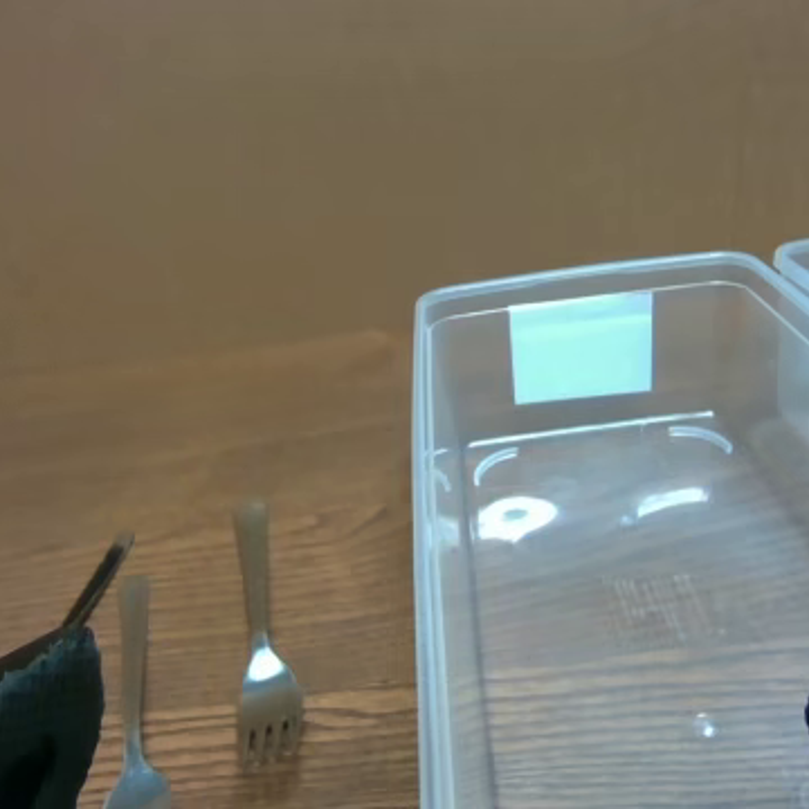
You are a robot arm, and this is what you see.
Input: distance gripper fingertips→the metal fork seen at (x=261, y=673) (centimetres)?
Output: My estimate: 24.0 centimetres.
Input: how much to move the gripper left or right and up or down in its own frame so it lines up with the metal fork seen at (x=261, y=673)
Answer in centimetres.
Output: It's 8.3 centimetres left and 16.4 centimetres down.
